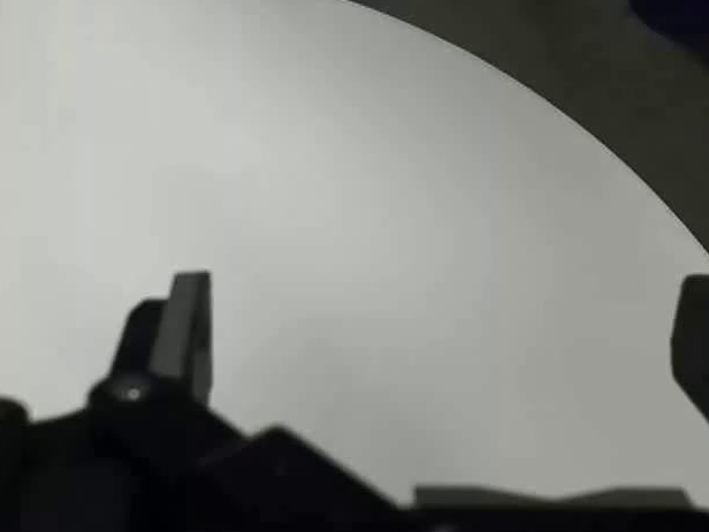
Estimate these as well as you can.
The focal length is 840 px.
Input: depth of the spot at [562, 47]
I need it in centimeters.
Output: around 140.5 centimeters
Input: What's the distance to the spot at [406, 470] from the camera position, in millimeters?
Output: around 499 millimeters
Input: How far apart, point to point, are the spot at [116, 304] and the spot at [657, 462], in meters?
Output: around 0.327 meters
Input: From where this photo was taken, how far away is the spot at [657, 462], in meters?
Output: around 0.520 meters
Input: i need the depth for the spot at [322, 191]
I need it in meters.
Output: around 0.468 meters
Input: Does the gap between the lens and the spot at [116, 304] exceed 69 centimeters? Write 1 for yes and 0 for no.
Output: 0
